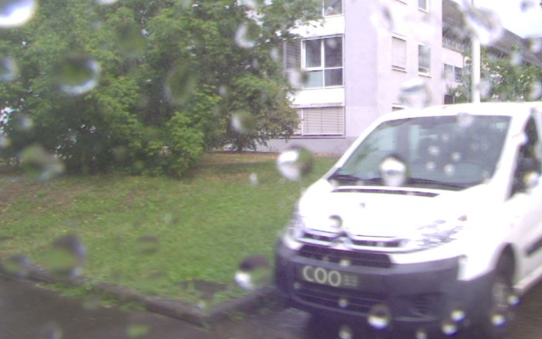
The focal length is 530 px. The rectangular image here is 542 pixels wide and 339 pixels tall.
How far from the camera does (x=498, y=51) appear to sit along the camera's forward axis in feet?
201

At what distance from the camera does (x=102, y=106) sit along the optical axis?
37.4ft

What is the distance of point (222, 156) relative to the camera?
19.1 meters

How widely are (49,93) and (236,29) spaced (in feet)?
17.0

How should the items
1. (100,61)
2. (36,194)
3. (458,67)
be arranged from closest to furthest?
1. (100,61)
2. (36,194)
3. (458,67)

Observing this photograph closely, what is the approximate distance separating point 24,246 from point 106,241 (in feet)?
3.35

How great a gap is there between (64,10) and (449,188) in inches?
305

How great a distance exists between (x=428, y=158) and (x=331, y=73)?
2007 centimetres

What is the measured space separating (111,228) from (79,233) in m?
0.42

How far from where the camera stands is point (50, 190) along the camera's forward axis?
10283 mm

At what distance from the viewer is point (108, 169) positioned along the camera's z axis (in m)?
12.5

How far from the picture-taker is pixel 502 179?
12.8ft

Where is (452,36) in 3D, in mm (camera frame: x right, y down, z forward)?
(18800, -13197, 52291)

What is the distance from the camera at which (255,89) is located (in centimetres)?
1082

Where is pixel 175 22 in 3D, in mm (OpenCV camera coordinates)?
(-1705, -2565, 9751)

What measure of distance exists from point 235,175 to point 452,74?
45.8m

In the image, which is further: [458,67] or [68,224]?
[458,67]

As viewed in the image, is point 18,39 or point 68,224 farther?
point 18,39

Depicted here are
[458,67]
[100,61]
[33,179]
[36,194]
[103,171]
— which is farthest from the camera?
[458,67]

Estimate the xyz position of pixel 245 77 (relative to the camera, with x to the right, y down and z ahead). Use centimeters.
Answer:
(-52, -193, 1162)

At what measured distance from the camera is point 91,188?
413 inches

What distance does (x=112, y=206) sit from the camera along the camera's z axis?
9.48 metres

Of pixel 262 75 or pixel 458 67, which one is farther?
pixel 458 67
